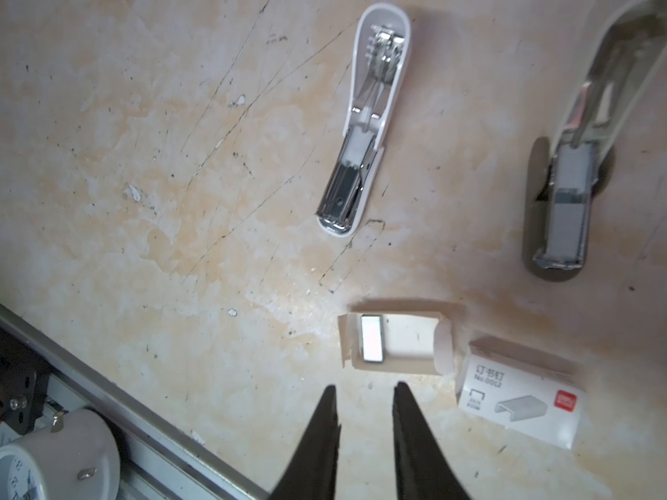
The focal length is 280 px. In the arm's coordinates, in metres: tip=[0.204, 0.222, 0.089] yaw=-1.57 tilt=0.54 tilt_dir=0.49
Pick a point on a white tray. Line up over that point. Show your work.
White tray: at (412, 346)
Where the gripper would land: (396, 333)
Gap right in the image ≈ 0.010 m
Gap up in the image ≈ -0.007 m
Image right, in the arm's axes = (cos(yaw), sin(yaw)) = (cos(-1.57), sin(-1.57)) = (0.001, -1.000)
Image up, in the arm's axes = (-sin(yaw), cos(yaw)) = (1.000, 0.001)
Move = gap right · image right + gap up · image up = 0.010 · (0.001, -1.000) + (-0.007) · (1.000, 0.001) = (-0.007, -0.010) m
New position = tip + move = (0.204, 0.222) + (-0.007, -0.010) = (0.197, 0.212) m
Distance to move = √((-0.007)² + (-0.010)²) = 0.012 m
Lined up to begin with (within 0.02 m)? 0.012 < 0.02, so yes
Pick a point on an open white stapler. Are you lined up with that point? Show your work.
Open white stapler: at (364, 130)
Where the gripper would land: (396, 333)
Gap right in the image ≈ -0.015 m
Gap up in the image ≈ 0.111 m
Image right, in the arm's axes = (cos(yaw), sin(yaw)) = (cos(-1.57), sin(-1.57)) = (0.001, -1.000)
Image up, in the arm's axes = (-sin(yaw), cos(yaw)) = (1.000, 0.001)
Move = gap right · image right + gap up · image up = -0.015 · (0.001, -1.000) + 0.111 · (1.000, 0.001) = (0.111, 0.015) m
New position = tip + move = (0.204, 0.222) + (0.111, 0.015) = (0.315, 0.237) m
Distance to move = √(0.111² + 0.015²) = 0.112 m
Lined up (within 0.02 m)? 0.112 ≥ 0.02, so no
